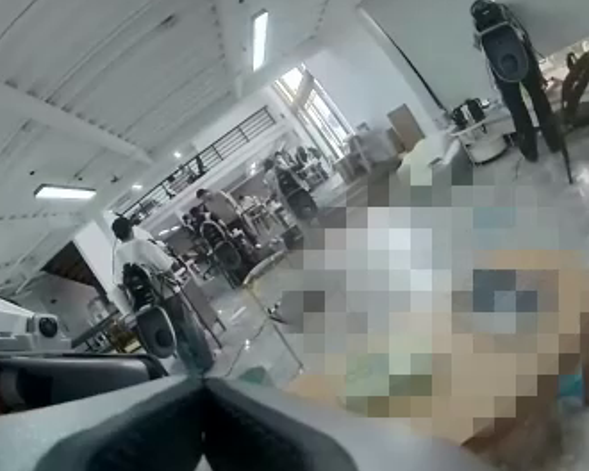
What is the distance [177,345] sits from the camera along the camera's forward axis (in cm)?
211.6

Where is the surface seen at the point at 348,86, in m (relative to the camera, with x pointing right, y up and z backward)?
(1.159, 2.810, -5.007)

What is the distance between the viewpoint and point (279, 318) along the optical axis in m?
1.57

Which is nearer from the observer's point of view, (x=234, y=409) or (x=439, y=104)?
(x=234, y=409)

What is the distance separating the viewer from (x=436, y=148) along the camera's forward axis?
10.903 ft

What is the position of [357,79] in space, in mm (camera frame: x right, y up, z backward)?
(1254, 2748, -4648)

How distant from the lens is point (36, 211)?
9.151ft

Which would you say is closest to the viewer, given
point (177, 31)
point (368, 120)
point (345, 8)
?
point (177, 31)

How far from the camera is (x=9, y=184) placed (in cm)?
190.5

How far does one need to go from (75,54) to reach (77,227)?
3528mm

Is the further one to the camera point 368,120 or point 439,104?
point 368,120

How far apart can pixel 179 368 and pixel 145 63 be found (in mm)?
3174

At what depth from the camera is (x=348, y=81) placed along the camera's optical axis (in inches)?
192.25

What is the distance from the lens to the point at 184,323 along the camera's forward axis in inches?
85.21

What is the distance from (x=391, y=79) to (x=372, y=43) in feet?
2.01

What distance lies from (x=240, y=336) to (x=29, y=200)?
3.35 m

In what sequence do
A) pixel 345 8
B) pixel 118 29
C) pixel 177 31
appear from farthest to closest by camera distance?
pixel 345 8
pixel 177 31
pixel 118 29

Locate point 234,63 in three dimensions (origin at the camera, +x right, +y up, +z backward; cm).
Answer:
(-71.5, 248.4, -345.7)

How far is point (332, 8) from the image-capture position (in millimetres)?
3689

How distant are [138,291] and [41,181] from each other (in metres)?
2.24

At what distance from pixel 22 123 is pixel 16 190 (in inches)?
46.30

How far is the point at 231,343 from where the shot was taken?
2.58 meters

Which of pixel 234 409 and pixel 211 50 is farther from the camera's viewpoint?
pixel 211 50
